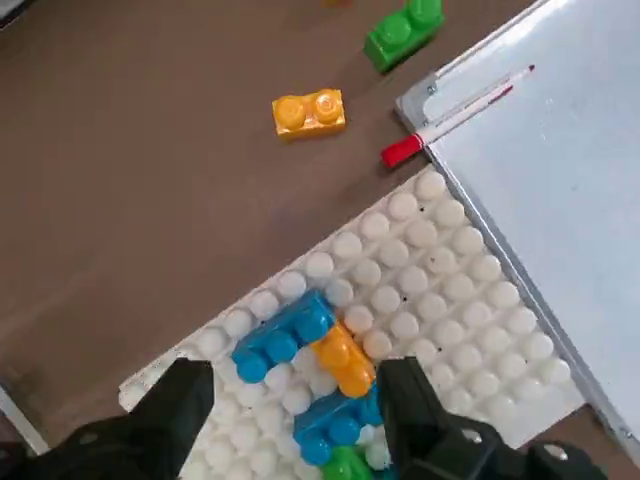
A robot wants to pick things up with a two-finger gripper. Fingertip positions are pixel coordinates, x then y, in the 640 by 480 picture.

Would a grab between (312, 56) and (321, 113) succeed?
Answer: No

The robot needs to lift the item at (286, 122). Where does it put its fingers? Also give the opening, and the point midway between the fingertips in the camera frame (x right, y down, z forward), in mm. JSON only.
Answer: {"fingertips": [[304, 88], [314, 144]], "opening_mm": 52, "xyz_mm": [-13, -118, 358]}

